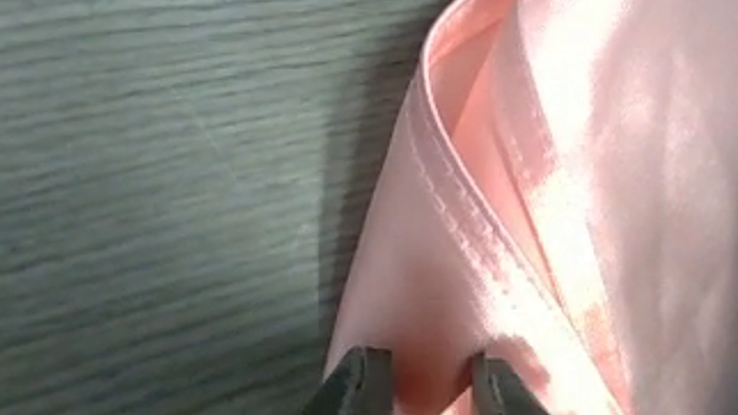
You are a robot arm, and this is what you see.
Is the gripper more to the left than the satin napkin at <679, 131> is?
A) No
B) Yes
B)
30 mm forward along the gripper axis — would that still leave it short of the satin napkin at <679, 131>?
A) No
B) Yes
B)
